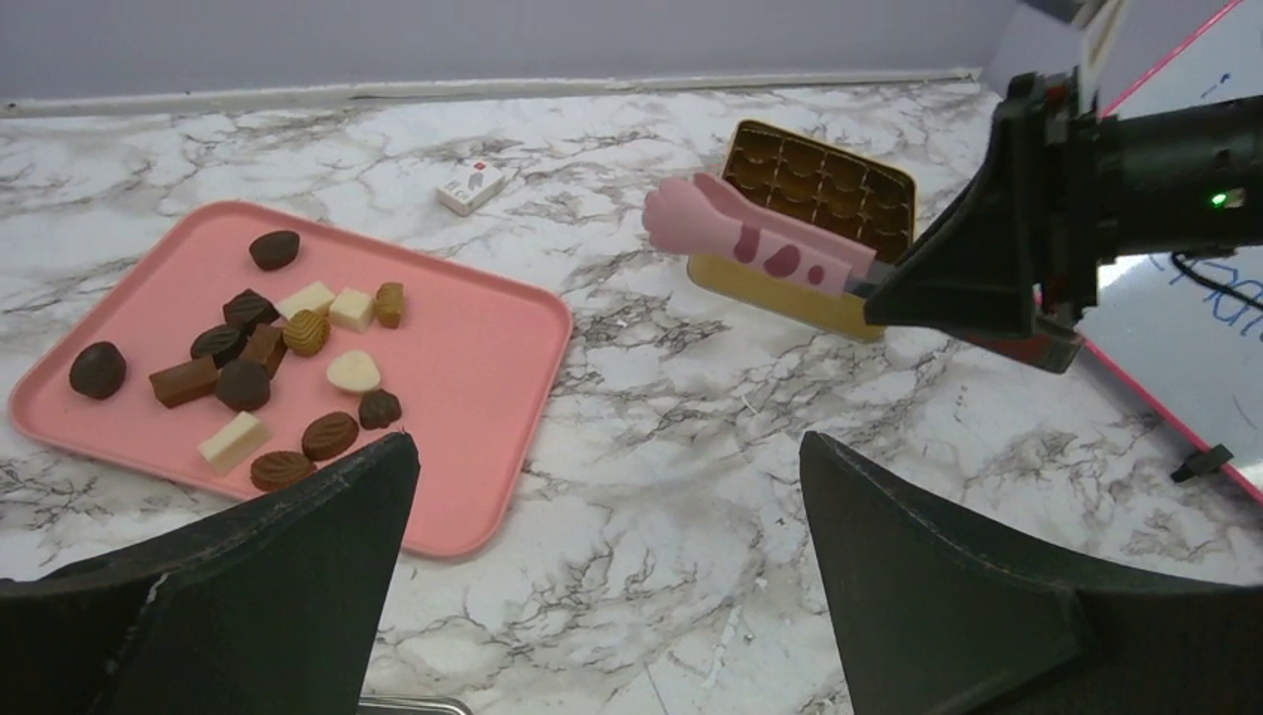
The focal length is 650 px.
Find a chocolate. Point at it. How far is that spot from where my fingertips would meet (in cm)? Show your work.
Where the fingertips would meet: pixel (606, 447), depth ≈ 14.9 cm
Chocolate: pixel (99, 368), depth ≈ 39.6 cm
Ahead = object depth - fingertip depth = 39.6 - 14.9 = 24.7 cm
Right of the fingertips ≈ -32.7 cm
Down from the fingertips ≈ -1.7 cm
Straight-line distance = sqrt(ahead^2 + right^2 + down^2) = sqrt(24.7^2 + (-32.7)^2 + (-1.7)^2) = 41.0 cm
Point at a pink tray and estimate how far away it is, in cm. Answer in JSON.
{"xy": [471, 353], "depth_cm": 47.3}
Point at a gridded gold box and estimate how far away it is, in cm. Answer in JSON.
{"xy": [796, 175], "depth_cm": 59.7}
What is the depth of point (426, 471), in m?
0.42
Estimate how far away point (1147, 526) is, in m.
0.50
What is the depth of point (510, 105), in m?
0.66
